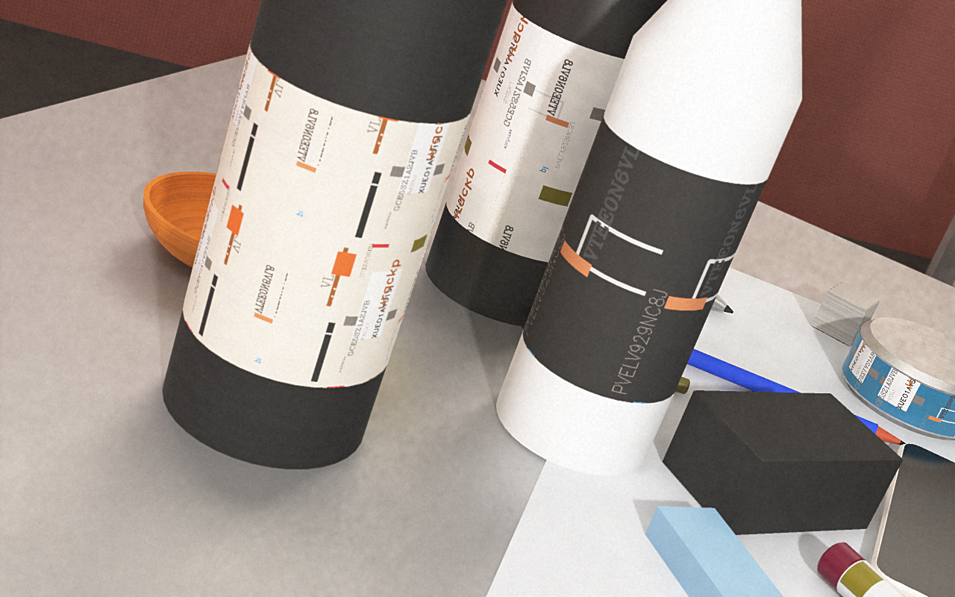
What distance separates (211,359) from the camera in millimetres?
553

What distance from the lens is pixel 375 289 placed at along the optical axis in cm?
54.1

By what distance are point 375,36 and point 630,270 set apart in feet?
0.549

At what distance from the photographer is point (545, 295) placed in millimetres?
630

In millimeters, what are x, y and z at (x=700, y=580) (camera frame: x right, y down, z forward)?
(90, 114, 571)

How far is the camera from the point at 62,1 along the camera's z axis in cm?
356.7

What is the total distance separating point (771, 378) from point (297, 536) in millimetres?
357

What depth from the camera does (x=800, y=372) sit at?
2.684 ft

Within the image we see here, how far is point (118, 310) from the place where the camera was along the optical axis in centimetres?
63.7

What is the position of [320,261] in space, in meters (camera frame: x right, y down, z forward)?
(-0.059, -0.014, 0.526)

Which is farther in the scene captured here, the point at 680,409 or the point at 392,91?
the point at 680,409

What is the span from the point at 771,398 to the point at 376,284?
22.7cm

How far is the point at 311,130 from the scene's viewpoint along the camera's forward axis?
1.658 feet

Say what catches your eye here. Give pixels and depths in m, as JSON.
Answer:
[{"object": "block", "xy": [844, 313], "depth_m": 0.873}]

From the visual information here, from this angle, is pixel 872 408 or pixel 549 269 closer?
pixel 549 269

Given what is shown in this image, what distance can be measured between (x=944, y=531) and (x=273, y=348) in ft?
1.138

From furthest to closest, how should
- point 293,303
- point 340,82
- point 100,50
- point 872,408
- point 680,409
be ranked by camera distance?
point 100,50
point 872,408
point 680,409
point 293,303
point 340,82

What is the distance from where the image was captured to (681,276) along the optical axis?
0.598m
